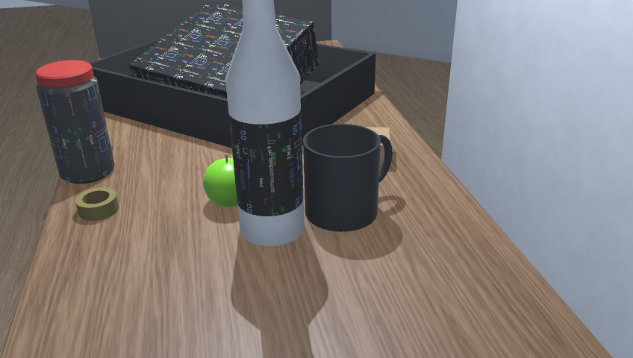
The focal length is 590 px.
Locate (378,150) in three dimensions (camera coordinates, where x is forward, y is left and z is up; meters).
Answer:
(0.665, -0.070, 0.032)

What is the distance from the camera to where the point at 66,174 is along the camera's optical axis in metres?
0.78

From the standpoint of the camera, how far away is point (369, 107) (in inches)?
39.71

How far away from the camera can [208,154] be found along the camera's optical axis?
2.836 ft

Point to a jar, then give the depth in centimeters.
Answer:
(75,121), 74.4 centimeters

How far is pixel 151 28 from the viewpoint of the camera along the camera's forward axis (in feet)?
4.43

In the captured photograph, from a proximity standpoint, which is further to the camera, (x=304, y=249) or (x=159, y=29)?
(x=159, y=29)

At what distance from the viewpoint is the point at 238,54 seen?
57.8 cm

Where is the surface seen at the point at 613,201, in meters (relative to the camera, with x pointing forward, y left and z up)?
(0.930, -0.469, -0.035)

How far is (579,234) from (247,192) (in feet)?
2.18

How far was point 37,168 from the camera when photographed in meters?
2.44

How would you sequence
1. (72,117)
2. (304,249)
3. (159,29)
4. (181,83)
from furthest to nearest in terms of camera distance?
(159,29) → (181,83) → (72,117) → (304,249)

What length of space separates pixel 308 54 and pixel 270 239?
42.2cm

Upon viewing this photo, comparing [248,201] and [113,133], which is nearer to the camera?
[248,201]

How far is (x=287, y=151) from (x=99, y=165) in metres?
0.31

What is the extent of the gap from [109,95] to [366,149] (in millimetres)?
495

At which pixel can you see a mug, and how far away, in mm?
(343, 179), 652 mm

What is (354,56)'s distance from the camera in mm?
1041

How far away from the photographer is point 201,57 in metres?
0.92
